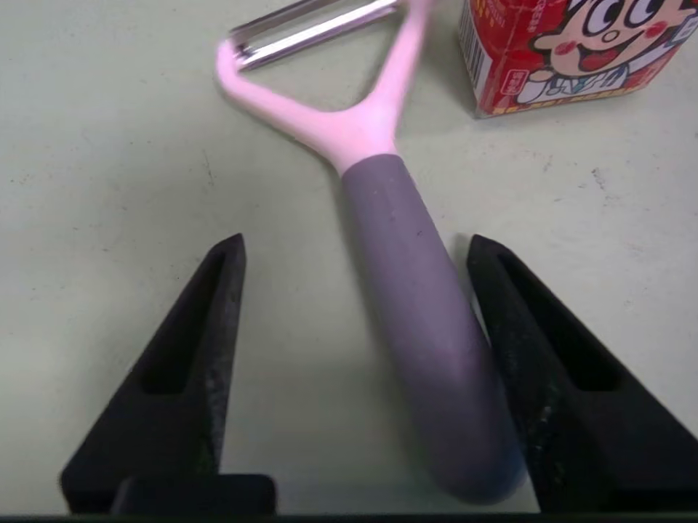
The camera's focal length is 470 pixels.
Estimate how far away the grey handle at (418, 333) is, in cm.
11.0
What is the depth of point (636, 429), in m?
0.074
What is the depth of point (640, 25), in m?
0.103
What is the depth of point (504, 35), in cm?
10.6
